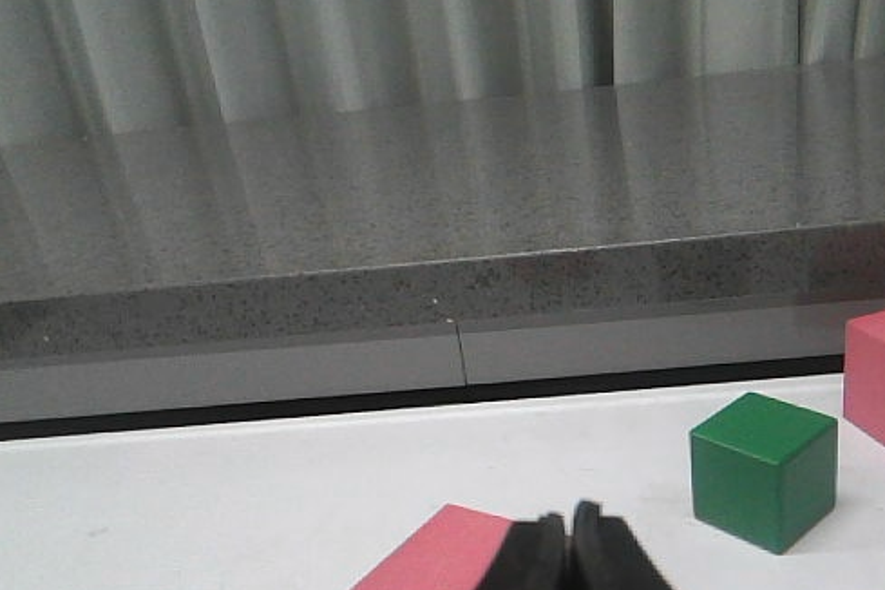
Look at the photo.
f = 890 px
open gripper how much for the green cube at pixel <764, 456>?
around 7.1 cm
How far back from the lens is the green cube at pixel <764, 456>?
around 38.5 cm
